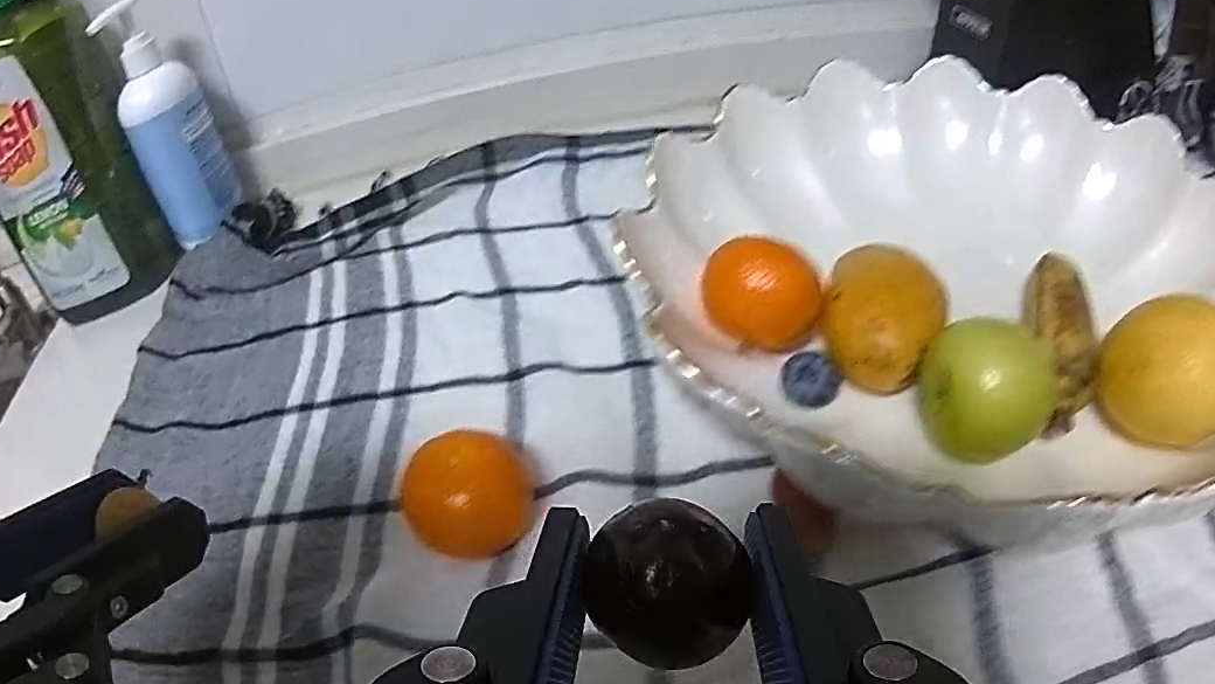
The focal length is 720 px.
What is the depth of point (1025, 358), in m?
0.212
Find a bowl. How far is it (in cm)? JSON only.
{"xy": [981, 179], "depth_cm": 34.4}
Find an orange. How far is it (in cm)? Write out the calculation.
Pixel: (469, 502)
Opposite edges: (466, 429), (466, 558)
Span in the image = 558 - 429 = 129 px
Actual span ≈ 4.4 cm
Distance = focal length · actual span / span in the image = 720 · 4.4 / 129 = 24.6 cm
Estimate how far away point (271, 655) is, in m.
0.212
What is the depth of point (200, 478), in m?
0.277
